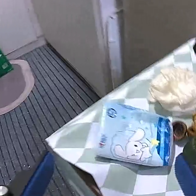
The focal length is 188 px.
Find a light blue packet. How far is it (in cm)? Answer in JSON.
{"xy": [135, 135], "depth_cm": 18.2}
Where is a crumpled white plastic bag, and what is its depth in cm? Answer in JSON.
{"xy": [179, 91], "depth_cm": 21.3}
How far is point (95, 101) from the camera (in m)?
0.865
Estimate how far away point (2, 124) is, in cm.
81.7
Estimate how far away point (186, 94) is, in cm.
21.1
